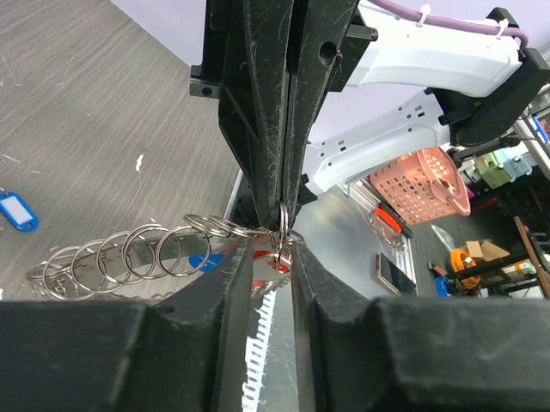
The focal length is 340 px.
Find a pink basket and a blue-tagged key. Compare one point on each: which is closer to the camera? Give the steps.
Pink basket: at (421, 184), depth ~ 93.0 cm
Blue-tagged key: at (18, 212), depth ~ 35.2 cm
Comparison: 35.2 < 93.0
Closer: blue-tagged key
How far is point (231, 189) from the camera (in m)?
0.595
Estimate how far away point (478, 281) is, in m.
3.479
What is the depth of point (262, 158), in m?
0.154
